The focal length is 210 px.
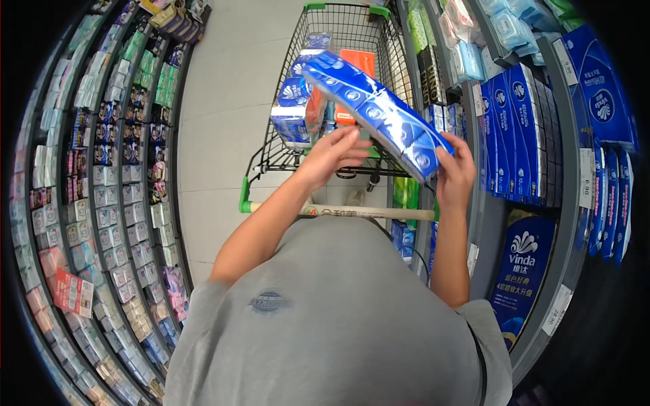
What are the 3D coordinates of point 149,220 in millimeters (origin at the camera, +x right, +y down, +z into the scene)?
(-1254, 37, 1074)

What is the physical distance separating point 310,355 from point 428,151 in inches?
12.67

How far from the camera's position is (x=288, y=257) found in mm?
318

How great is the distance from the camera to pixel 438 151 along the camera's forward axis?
28.3cm

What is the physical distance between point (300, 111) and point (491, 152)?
554mm

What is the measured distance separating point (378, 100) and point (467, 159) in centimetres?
17.6

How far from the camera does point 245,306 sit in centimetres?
20.7

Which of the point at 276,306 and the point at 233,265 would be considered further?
the point at 233,265

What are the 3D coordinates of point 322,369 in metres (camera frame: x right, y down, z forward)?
(-0.005, 0.134, 0.146)

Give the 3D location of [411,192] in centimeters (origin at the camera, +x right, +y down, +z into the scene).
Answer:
(44.3, -12.2, 104.6)

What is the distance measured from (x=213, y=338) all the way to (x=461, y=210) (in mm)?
385

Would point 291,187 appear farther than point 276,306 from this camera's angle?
Yes

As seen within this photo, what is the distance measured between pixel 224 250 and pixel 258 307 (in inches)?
6.23

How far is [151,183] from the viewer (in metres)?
1.12

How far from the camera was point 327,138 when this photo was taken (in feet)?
1.16

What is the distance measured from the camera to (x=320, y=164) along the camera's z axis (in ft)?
1.07

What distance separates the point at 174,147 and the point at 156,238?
2.419 ft

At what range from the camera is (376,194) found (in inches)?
56.20

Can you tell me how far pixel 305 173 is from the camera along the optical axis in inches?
13.15

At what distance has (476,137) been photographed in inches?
18.86
